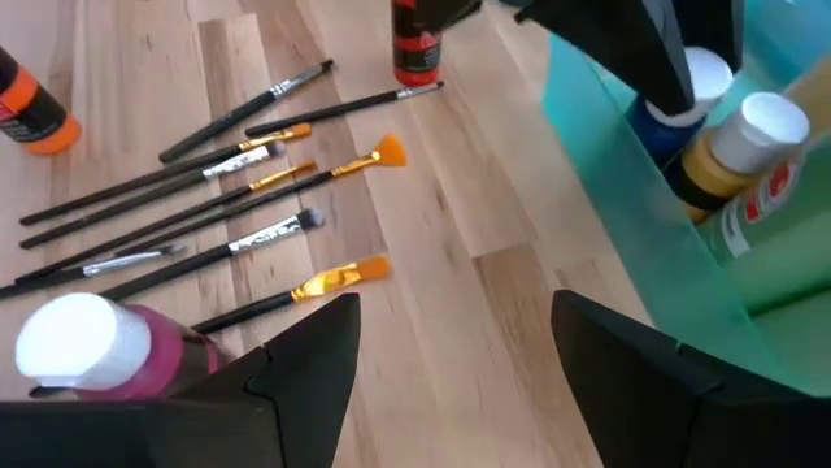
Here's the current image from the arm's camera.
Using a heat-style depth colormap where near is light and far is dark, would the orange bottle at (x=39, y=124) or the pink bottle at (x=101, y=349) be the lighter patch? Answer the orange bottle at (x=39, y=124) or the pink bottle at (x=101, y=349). The pink bottle
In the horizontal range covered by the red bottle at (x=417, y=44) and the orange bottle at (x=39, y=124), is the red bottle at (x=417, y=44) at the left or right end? Right
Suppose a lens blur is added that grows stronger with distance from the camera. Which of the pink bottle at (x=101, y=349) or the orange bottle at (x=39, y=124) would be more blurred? The orange bottle
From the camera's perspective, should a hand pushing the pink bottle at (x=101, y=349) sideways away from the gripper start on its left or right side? Right
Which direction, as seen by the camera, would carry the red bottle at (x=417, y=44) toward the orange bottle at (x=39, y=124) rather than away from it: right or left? Left
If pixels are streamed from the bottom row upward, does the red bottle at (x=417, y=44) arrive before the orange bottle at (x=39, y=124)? No
